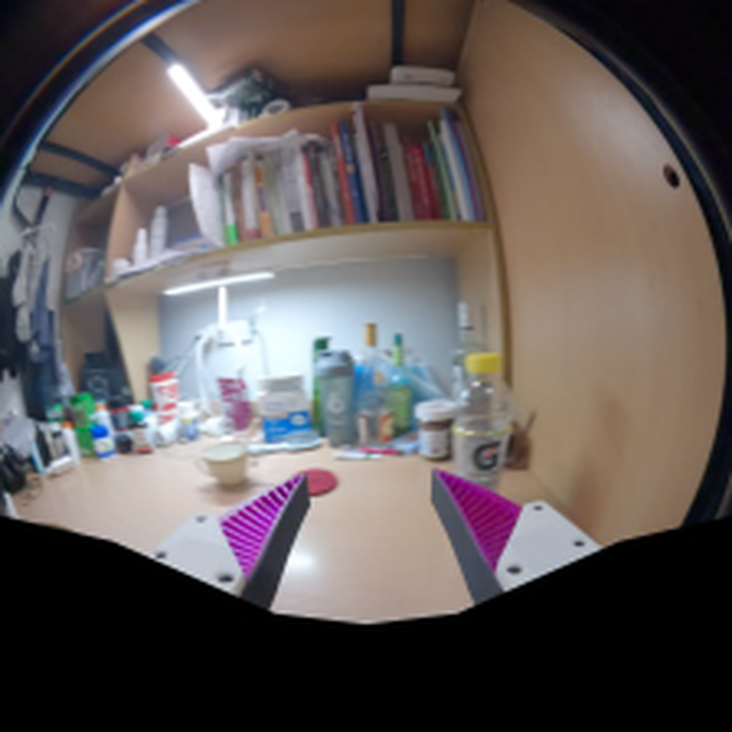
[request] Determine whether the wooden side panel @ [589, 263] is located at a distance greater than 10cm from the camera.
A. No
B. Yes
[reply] B.
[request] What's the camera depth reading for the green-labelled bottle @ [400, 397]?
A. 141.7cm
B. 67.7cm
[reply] B.
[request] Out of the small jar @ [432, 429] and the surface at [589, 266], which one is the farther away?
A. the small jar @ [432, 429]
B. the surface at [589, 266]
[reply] A.
